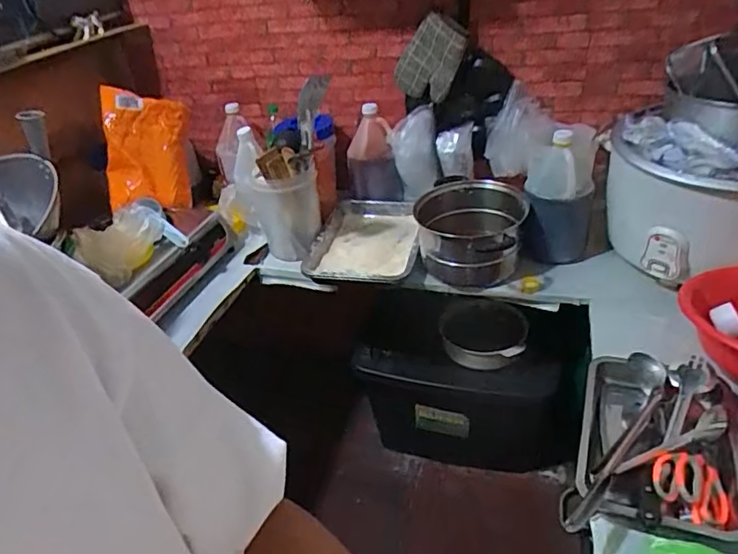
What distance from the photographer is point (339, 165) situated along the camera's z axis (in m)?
1.711

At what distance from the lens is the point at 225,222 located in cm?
143.2

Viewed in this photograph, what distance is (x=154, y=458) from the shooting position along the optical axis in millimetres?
267

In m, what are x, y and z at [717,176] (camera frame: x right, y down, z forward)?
(0.611, -0.177, 0.989)

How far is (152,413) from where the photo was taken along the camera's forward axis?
267mm

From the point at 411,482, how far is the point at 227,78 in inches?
50.67

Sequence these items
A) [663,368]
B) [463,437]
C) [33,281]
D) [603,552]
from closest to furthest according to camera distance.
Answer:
1. [33,281]
2. [603,552]
3. [663,368]
4. [463,437]

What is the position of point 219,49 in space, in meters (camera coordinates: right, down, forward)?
(-0.425, -0.646, 1.597)

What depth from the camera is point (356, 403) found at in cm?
159.3

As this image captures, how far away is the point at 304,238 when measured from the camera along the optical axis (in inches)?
54.16

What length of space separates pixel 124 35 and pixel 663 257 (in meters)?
1.545

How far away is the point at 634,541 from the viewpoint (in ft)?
2.416

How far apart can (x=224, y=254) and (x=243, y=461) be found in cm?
113.0

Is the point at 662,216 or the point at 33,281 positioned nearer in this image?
the point at 33,281

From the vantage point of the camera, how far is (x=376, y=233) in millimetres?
1468

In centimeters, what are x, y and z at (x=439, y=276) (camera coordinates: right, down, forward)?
(16.6, -0.1, 132.4)

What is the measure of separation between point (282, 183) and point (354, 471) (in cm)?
85.2

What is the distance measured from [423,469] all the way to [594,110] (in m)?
1.095

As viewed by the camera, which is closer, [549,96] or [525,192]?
[525,192]

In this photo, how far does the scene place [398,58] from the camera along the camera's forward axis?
57.34 inches

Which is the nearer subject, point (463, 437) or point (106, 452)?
point (106, 452)

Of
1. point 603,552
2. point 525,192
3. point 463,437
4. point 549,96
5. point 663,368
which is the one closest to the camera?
point 603,552

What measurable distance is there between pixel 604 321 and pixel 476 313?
0.425 metres
